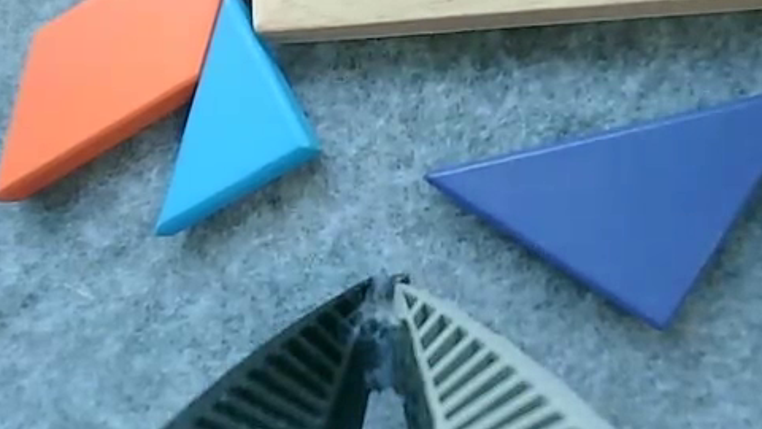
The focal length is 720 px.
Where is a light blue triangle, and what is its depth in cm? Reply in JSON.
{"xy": [250, 134], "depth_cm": 13.2}
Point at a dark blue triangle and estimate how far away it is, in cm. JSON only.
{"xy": [631, 207], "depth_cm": 11.9}
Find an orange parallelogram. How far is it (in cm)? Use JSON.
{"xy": [116, 62], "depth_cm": 13.7}
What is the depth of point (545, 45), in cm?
13.2
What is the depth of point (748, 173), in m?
0.116
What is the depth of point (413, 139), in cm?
13.5
